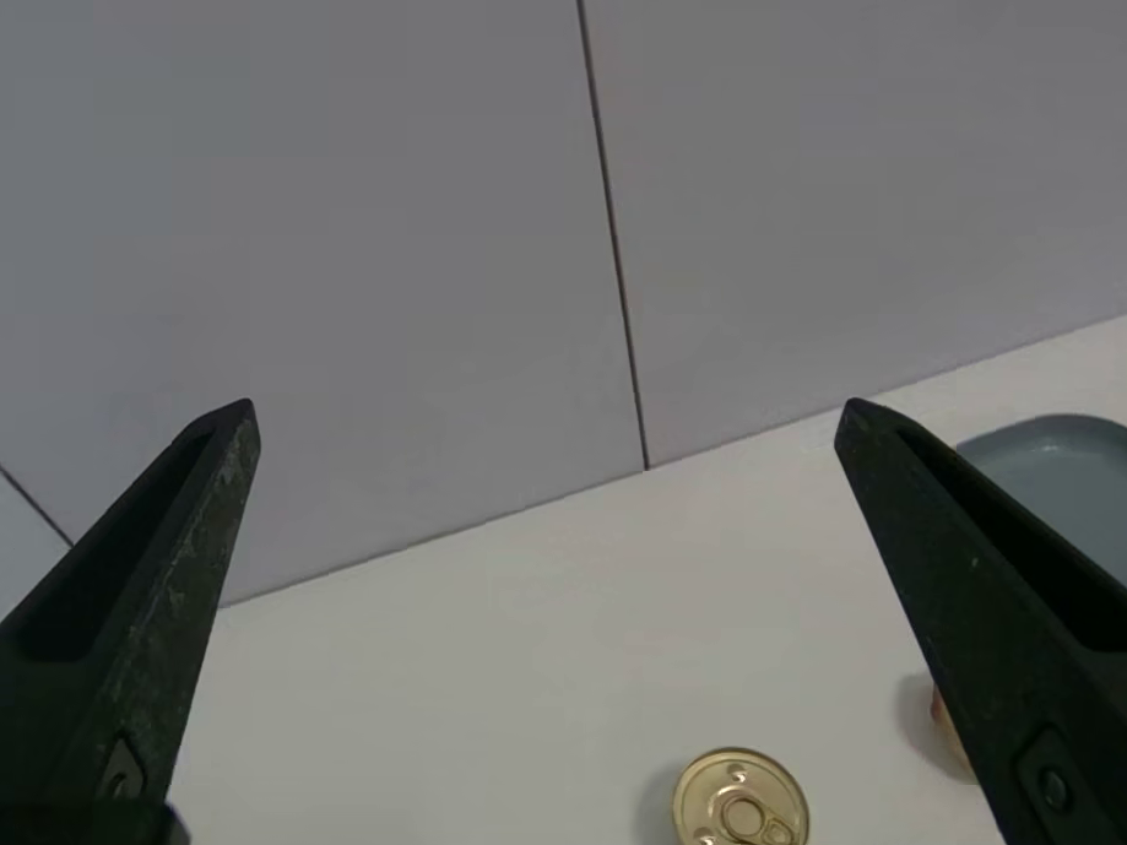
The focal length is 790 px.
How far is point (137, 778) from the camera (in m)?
0.076
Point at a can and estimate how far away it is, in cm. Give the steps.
Position in the image: (741, 807)
Edges: (671, 806), (807, 806)
Size in the image = 807 - 671 = 136 px
True size: about 6.5 cm
Depth = focal length * true size / size in the image = 790 * 6.5 / 136 = 37.8 cm
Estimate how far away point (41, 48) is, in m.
0.351
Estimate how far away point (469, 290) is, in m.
0.476
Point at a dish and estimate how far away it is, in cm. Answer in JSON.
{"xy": [1100, 491], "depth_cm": 50.0}
